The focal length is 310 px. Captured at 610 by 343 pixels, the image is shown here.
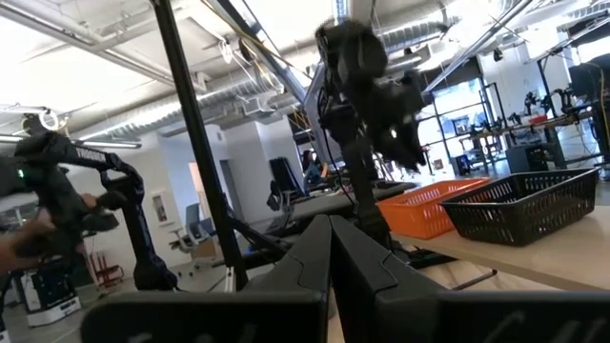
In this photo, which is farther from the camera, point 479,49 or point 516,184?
point 479,49

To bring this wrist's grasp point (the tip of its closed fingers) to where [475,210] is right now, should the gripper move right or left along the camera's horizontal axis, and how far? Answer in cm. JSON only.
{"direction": "right", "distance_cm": 19.8}

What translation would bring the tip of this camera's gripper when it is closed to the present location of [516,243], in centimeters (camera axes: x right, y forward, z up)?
(22.4, 22.7, -5.9)

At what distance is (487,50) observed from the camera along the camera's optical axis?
171.32 inches

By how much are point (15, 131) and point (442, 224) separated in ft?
16.007

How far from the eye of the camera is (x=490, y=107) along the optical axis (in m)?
4.319

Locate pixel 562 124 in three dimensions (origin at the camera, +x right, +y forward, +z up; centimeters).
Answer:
(311.2, 365.2, 58.4)

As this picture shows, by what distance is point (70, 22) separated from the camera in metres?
2.393

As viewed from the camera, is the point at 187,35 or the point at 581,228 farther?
the point at 187,35

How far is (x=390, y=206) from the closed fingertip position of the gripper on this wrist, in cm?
45.4

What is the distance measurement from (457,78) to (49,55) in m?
4.848

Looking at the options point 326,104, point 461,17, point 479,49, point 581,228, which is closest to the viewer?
point 581,228

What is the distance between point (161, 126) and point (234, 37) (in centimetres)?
185.4

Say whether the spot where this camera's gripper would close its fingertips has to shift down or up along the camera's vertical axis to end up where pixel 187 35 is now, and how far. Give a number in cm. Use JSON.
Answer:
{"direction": "up", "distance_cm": 142.5}

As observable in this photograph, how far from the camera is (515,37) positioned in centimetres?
429.6

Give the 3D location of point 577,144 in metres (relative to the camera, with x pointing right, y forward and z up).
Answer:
(3.378, 3.758, 0.354)

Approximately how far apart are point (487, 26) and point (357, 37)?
15.850ft

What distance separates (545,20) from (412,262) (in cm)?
517.1

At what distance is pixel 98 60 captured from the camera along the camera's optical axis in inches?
119.49

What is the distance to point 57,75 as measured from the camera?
10.171 ft

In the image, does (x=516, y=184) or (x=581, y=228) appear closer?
(x=581, y=228)

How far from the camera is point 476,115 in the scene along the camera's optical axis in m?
4.356

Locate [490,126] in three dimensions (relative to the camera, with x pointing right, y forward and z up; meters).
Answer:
(2.643, 4.315, 0.661)

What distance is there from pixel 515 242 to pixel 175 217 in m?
4.699

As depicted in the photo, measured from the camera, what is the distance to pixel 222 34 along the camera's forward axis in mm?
3262

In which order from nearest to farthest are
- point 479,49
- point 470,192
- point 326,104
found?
1. point 470,192
2. point 326,104
3. point 479,49

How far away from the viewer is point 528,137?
4145mm
